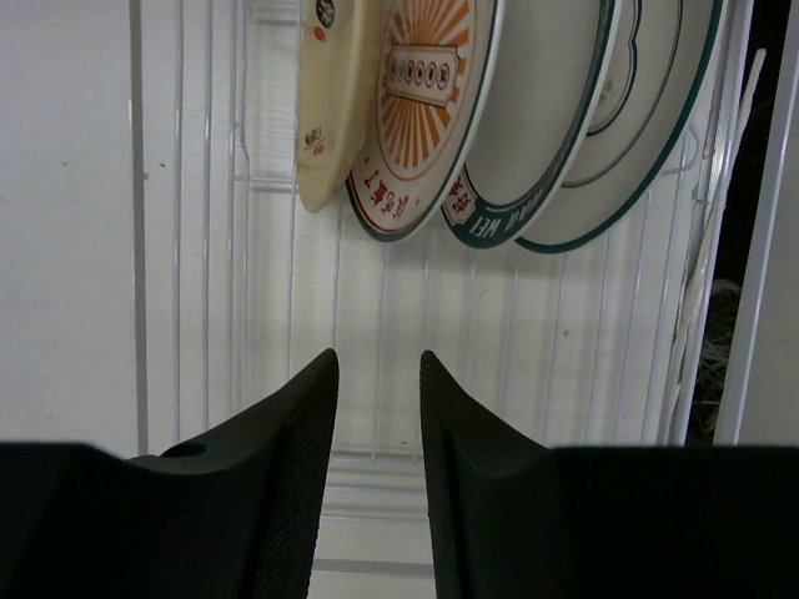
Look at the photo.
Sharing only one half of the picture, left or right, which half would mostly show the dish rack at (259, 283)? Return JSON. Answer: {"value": "left"}
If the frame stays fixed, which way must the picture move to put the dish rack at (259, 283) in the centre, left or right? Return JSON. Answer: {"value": "right"}
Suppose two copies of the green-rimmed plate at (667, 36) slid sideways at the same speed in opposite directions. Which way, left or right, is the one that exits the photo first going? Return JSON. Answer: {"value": "right"}
